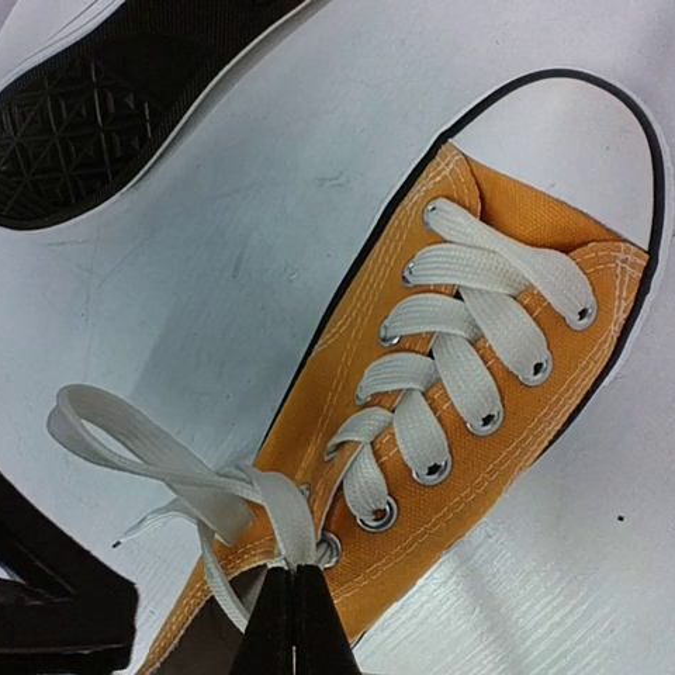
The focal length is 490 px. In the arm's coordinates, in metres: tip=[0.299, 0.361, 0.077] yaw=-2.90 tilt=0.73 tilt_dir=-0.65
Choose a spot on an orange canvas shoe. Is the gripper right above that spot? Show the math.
Orange canvas shoe: pixel (495, 294)
Spot straight below the gripper: (338, 557)
Offset right in the picture ≈ 0.035 m
Offset up in the picture ≈ 0.062 m
Picture right, in the arm's axes = (cos(yaw), sin(yaw)) = (cos(-2.90), sin(-2.90)) = (-0.971, -0.239)
Picture up, in the arm's axes = (-sin(yaw), cos(yaw)) = (0.239, -0.971)
Move = offset right × picture right + offset up × picture up = 0.035 × (-0.971, -0.239) + 0.062 × (0.239, -0.971) = (-0.019, -0.069) m
New position = tip + move = (0.299, 0.361) + (-0.019, -0.069) = (0.280, 0.292) m
Distance to move = √((-0.019)² + (-0.069)²) = 0.072 m
Lined up (within 0.02 m)? 0.072 ≥ 0.02, so no
